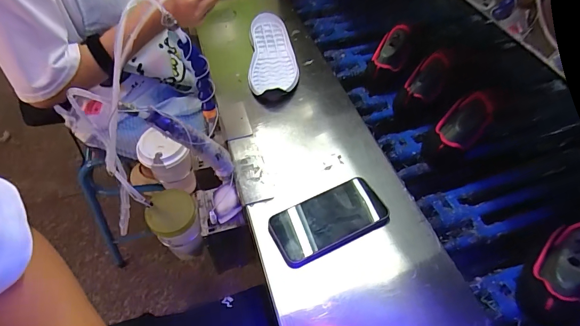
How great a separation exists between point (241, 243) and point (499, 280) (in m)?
0.409

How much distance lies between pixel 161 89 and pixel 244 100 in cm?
27.3

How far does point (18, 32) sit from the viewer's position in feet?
1.587

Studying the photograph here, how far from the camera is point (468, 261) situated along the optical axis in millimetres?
522

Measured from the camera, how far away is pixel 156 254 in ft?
4.261

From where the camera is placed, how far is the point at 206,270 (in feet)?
4.317

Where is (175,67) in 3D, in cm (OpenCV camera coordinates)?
(-26.2, -22.0, 81.6)

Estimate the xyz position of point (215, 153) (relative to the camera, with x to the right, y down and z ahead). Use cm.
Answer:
(-11.1, -1.5, 52.5)

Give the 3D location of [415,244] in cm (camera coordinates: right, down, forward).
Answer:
(17.4, 11.4, 49.5)

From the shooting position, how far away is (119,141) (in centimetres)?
78.9

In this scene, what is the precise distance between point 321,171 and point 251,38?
407mm

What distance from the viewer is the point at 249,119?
65.6 cm

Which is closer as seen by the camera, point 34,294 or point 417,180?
point 34,294

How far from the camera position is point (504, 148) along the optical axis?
2.086 ft

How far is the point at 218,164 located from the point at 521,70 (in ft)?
2.091

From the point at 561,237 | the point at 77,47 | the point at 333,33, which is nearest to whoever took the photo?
the point at 561,237

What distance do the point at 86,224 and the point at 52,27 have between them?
3.711 ft

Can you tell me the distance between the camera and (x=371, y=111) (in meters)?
0.726

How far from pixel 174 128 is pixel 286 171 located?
0.187 metres

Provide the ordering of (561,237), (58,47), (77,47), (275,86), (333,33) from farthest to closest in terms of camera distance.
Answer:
(333,33) > (275,86) > (77,47) > (58,47) > (561,237)

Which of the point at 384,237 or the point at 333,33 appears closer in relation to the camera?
the point at 384,237

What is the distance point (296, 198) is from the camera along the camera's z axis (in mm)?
529

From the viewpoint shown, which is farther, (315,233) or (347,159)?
(347,159)
